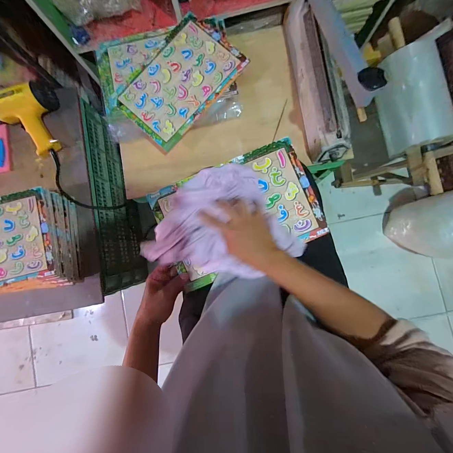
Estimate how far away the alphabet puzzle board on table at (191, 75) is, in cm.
56.0
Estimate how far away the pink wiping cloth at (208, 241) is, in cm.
41.5
